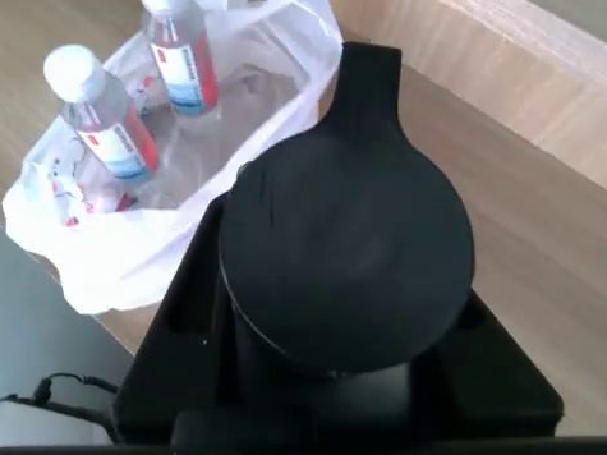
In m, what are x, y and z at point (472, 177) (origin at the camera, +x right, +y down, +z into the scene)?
(0.187, -0.057, 0.483)

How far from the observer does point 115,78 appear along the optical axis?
1.085ft

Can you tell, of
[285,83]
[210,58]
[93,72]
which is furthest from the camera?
[285,83]

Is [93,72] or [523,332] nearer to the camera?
[93,72]

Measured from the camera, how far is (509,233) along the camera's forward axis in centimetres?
47.0

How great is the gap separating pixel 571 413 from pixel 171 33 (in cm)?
51.6

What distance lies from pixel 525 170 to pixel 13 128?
1.927ft

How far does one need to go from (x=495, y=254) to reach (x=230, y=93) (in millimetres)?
355

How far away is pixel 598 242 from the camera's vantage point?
1.539 feet

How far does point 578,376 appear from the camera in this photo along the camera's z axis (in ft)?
1.423

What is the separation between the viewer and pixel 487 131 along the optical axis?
0.492 meters

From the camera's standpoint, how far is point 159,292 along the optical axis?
0.409 m

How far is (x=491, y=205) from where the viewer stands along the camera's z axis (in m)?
0.477

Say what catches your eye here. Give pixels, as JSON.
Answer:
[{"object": "black handset", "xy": [345, 253]}]

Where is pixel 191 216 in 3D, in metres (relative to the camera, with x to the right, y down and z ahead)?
(-0.098, -0.010, 0.358)

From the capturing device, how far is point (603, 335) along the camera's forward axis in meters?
0.446

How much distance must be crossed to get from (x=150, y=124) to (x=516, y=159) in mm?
423
